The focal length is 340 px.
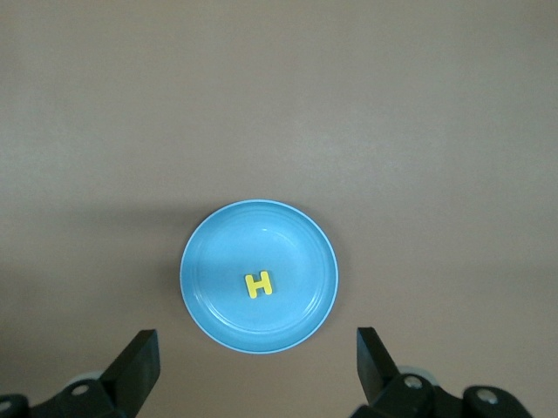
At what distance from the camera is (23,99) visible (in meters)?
0.426

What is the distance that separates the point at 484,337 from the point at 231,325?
13.43 inches

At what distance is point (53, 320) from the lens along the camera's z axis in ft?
1.473

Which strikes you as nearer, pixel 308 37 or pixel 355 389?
pixel 308 37

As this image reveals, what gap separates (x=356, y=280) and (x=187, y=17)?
39.9cm

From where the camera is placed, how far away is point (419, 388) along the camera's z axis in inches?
3.94

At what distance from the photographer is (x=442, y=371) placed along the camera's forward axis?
17.97 inches

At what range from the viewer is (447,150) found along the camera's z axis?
433mm

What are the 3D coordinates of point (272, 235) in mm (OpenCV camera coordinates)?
(-11, 32, 434)

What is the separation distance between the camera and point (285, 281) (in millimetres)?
438

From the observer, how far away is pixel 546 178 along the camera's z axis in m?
0.436

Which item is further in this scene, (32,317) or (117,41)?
(32,317)

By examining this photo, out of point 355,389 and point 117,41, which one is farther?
point 355,389

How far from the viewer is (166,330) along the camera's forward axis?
45.0 cm

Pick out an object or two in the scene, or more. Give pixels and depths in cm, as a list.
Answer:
- blue plate (209, 297): 43.7 cm

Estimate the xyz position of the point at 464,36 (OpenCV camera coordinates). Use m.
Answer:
(0.232, -0.221, 0.423)

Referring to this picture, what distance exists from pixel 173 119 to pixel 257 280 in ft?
0.766

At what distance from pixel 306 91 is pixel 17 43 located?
0.368 meters
